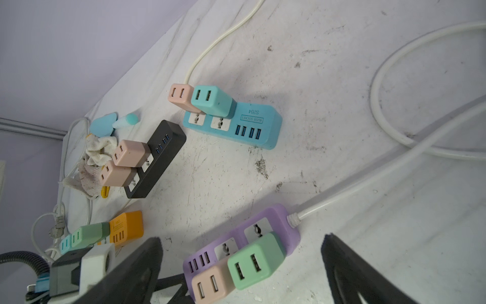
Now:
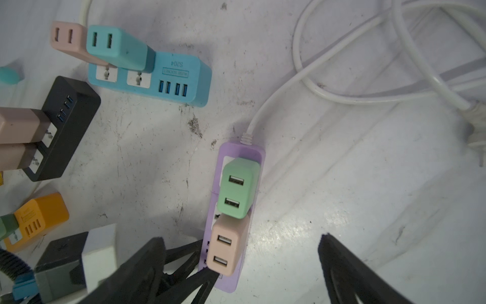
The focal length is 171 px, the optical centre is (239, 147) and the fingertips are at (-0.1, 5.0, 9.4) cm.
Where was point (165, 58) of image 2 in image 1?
[244, 107]
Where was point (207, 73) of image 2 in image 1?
[278, 119]
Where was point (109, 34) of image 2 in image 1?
[208, 90]
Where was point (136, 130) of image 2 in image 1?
[209, 165]
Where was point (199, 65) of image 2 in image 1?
[273, 113]
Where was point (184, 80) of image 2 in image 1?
[259, 126]
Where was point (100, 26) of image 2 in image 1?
[203, 85]
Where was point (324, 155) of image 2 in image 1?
[421, 218]
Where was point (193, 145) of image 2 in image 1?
[258, 185]
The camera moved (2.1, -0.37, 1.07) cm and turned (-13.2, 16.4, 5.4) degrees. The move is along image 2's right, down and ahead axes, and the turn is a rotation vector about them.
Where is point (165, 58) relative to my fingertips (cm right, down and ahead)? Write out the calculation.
Match in image 1: (244, 107)
Lens distortion: small
With the camera's turn undone = (244, 107) rotated by (13.2, -16.4, -5.4) degrees = (186, 62)
Disparity in x = 186 - 165 = 21 px
Pixels from centre = 186 - 239 = -53 px
Depth = (focal length * move right - pixels from centre * move ahead) / disparity = (171 * 2.1 - (-53) * 1.07) / 21 = (359.1 - (-56.71)) / 21 = 415.81 / 21 = 19.8 cm
Right of the camera: about -8.6 cm
Down from the camera: about -9.6 cm
From the fingertips = (right, down, depth) - fingertips = (-8.6, -9.6, 19.8) - (-0.1, 5.0, 9.4) = (-8.5, -14.6, 10.4) cm
Is that point where the fingertips would close? no
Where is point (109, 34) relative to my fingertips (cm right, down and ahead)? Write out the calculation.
Match in image 1: (208, 90)
Lens distortion: small, but non-square pixels can throw off triangulation
Depth by eye: about 15.9 cm
Right of the camera: about -12.1 cm
Down from the camera: about -9.8 cm
From the fingertips = (right, down, depth) - fingertips = (-12.1, -9.8, 15.9) - (-0.1, 5.0, 9.4) = (-12.0, -14.8, 6.5) cm
Is that point where the fingertips would close? no
